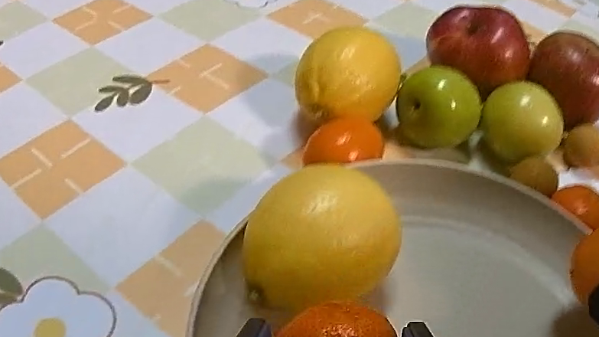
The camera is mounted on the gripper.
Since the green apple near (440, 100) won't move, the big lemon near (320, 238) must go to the right in the image to meet it.
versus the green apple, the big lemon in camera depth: closer
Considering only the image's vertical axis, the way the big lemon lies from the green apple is down.
